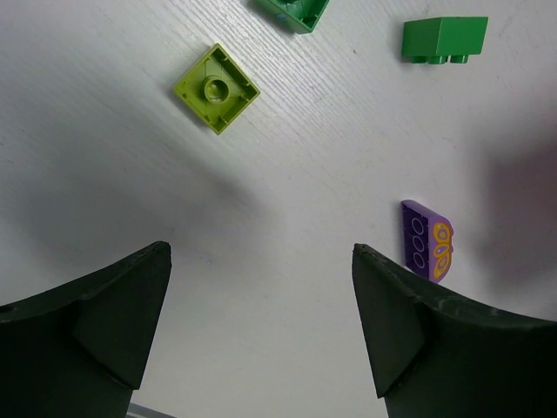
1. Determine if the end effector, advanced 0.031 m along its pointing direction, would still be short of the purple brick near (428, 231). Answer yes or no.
yes
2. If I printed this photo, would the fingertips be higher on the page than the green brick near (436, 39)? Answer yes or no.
no
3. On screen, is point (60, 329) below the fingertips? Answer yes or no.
yes
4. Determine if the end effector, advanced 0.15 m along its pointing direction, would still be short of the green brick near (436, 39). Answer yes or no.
no
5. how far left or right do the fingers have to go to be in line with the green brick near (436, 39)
right: 0.095 m
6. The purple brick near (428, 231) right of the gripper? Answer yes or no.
yes
